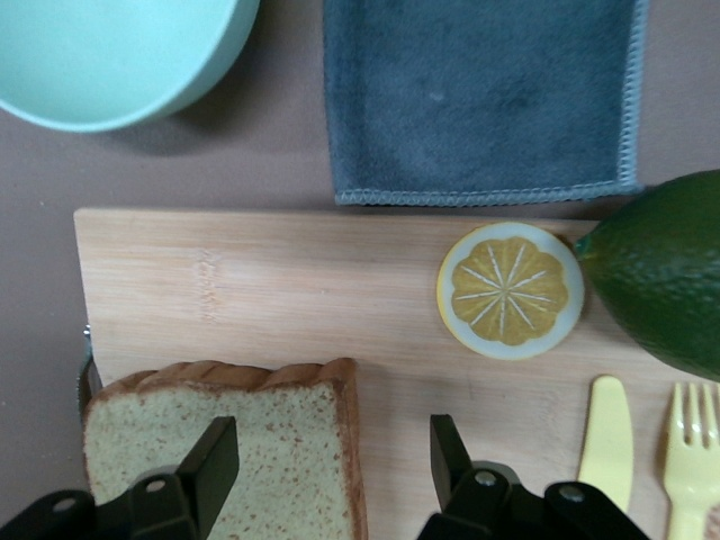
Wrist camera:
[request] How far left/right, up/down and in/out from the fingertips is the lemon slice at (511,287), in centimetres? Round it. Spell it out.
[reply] Right: seven centimetres, then up: five centimetres, then forward: two centimetres
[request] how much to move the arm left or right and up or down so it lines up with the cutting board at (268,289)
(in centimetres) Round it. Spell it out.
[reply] Left: three centimetres, then up: five centimetres
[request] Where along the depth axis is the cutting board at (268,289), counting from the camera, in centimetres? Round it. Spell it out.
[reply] Twenty centimetres
